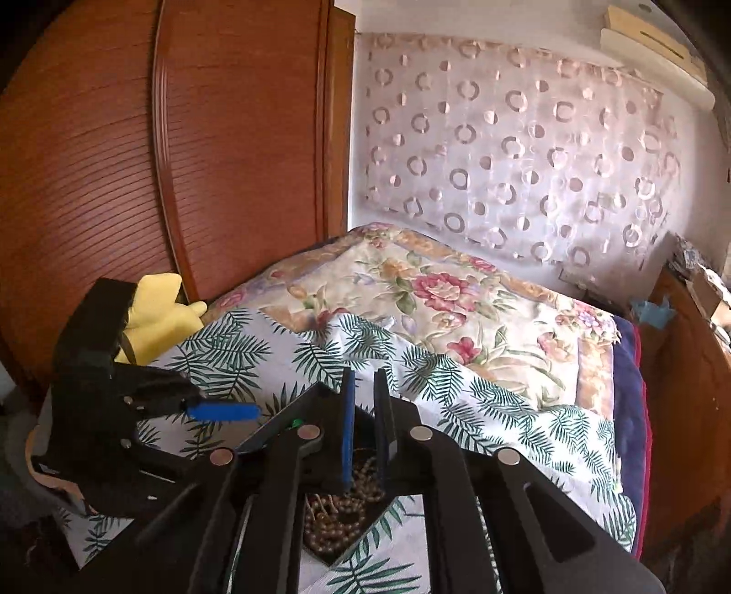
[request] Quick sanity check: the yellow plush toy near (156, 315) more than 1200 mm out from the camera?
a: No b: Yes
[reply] a
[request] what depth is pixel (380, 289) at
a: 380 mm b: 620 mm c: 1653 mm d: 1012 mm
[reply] d
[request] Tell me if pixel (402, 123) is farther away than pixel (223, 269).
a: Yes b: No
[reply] a
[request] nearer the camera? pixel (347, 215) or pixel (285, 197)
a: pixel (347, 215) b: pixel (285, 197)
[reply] b
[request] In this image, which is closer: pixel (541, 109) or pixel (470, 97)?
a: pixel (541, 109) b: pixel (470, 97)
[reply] a
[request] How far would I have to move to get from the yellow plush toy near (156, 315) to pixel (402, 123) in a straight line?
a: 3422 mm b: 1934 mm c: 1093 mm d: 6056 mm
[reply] b
